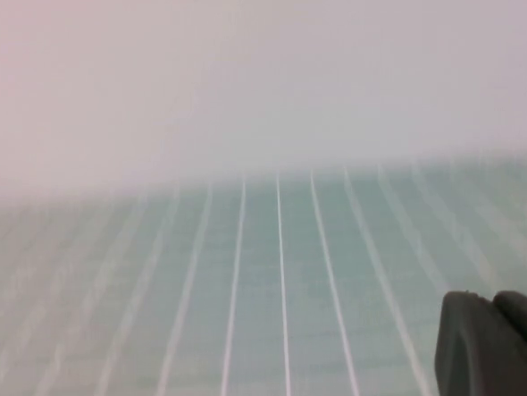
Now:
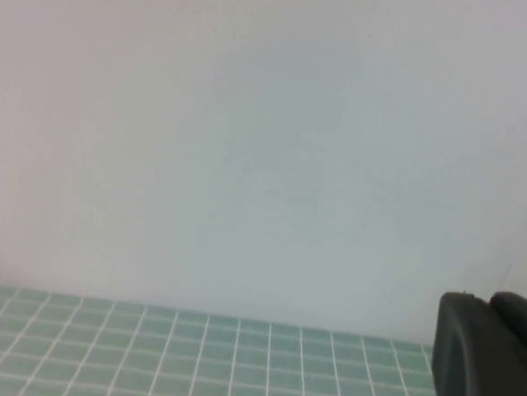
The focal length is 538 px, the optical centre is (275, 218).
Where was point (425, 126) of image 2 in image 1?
out of view
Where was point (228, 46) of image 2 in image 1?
out of view
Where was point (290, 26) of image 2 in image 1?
out of view
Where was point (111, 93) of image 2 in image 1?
out of view
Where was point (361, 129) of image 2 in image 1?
out of view
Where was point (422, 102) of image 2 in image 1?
out of view
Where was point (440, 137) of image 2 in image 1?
out of view
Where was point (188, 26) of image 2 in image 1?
out of view
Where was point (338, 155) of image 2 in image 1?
out of view
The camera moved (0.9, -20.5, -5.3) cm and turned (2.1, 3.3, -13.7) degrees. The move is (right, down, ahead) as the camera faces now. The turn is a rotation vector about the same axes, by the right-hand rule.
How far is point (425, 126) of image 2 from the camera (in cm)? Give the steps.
In image 1: out of view, so can't triangulate
Depth by eye: about 63.9 cm
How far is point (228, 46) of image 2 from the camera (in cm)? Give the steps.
In image 1: out of view, so can't triangulate
Depth by eye: about 59.6 cm
